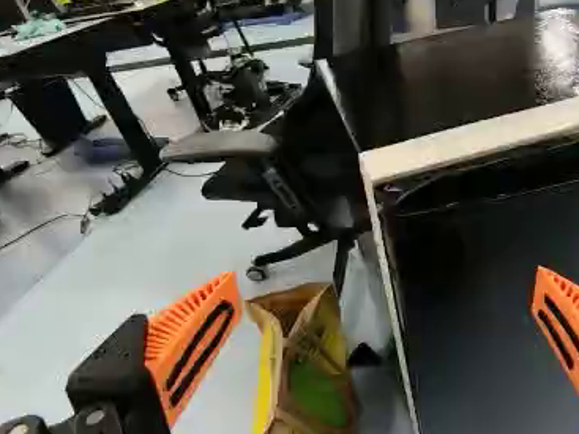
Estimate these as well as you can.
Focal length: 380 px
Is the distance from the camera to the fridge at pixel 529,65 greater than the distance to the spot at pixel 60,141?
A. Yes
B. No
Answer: B.
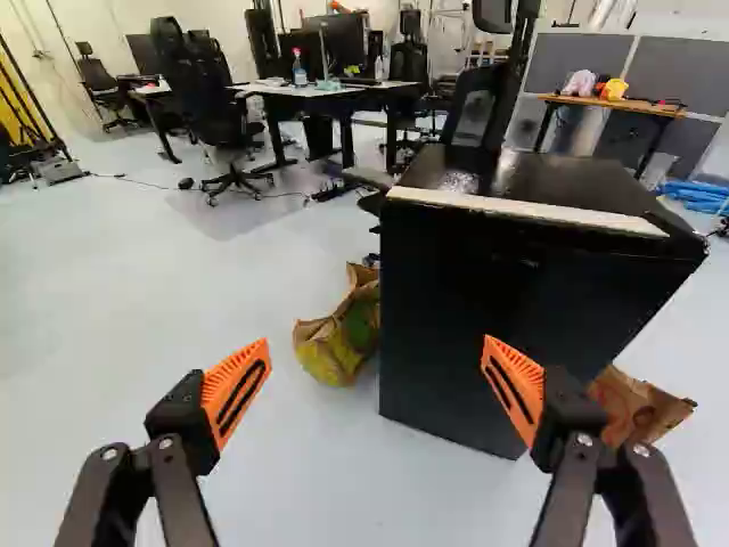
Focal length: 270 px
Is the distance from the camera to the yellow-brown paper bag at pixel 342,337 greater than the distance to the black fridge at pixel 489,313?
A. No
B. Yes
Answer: B.
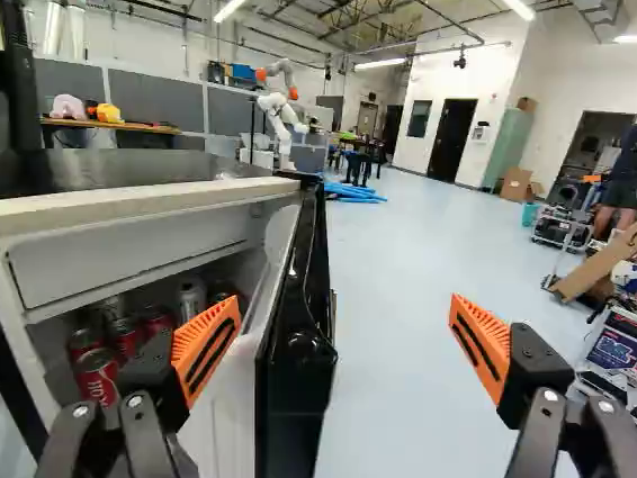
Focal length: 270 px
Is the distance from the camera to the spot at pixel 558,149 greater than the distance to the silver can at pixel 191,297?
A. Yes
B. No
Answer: A.
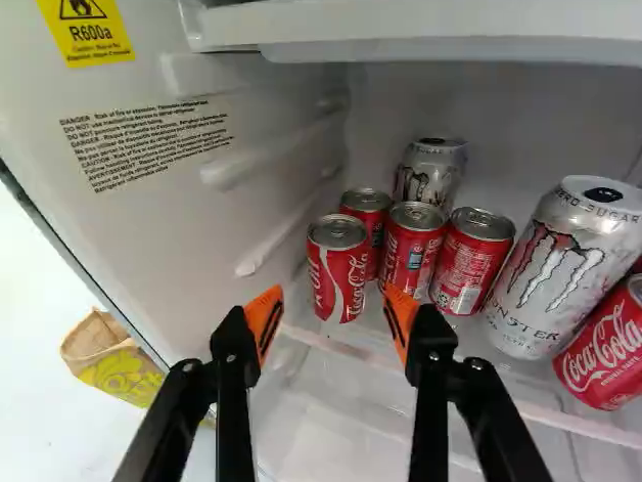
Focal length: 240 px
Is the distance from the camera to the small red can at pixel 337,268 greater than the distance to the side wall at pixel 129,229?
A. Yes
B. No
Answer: A.
